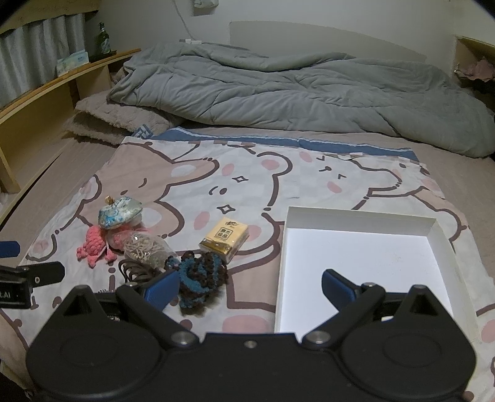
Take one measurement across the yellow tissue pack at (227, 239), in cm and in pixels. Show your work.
Real span ≈ 5.6 cm
Edge pixels: (212, 228), (239, 248)
Span in the image = √((239 − 212)² + (248 − 228)²) = 34 px
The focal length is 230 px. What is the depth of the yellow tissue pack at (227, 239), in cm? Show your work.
Distance = focal length × real span ÷ span in the image = 230 × 5.6 ÷ 34 = 37.9 cm
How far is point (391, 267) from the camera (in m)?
0.337
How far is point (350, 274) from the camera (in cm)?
33.7
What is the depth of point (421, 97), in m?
0.751
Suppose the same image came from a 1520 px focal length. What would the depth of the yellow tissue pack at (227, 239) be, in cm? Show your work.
Distance = focal length × real span ÷ span in the image = 1520 × 5.6 ÷ 34 = 250.4 cm
